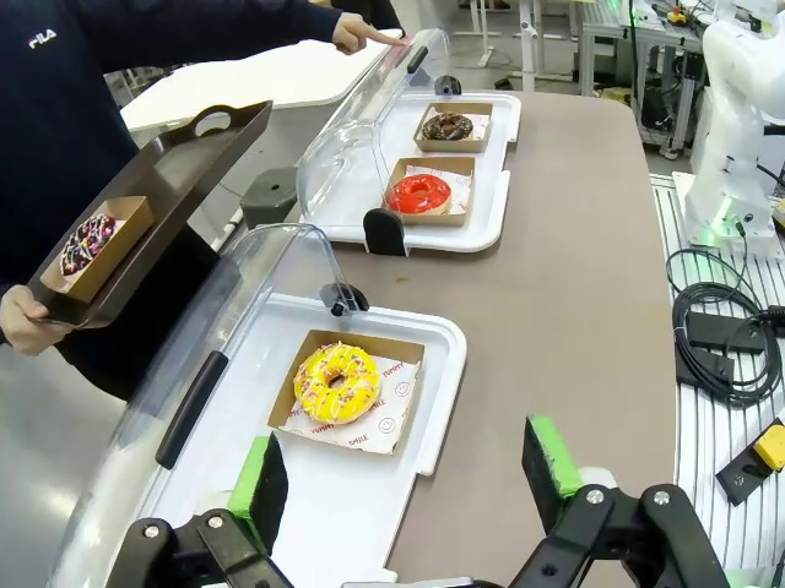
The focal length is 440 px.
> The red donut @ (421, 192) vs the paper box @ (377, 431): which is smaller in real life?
The red donut.
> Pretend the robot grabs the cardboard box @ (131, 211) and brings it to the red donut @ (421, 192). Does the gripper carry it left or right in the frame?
Right.
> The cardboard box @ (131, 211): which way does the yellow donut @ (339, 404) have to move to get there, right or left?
Left.
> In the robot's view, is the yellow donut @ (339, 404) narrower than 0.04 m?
No.
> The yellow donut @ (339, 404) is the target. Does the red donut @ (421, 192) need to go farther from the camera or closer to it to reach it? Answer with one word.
Closer.
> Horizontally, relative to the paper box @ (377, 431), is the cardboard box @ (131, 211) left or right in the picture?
Left.
